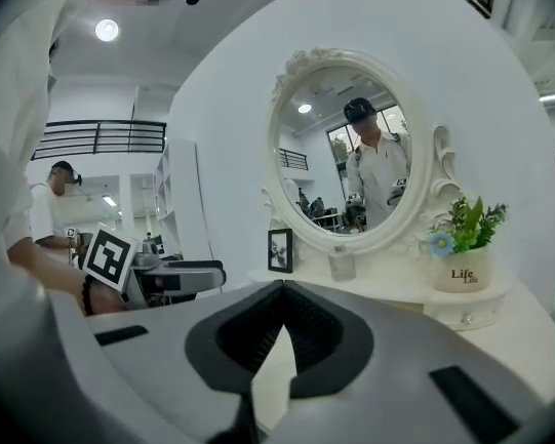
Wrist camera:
Prompt: Tell me the distance from the camera to the spot at pixel (312, 263). Use centimetres.
Response: 53.9 cm

Prompt: Compute the depth of the spot at pixel (427, 244) in camera coordinates. Use centimetres.
Response: 28.0 cm

Prompt: Tell me how far it is between the spot at pixel (207, 219) and the spot at pixel (312, 263). Use centimetres.
Response: 107.1 cm

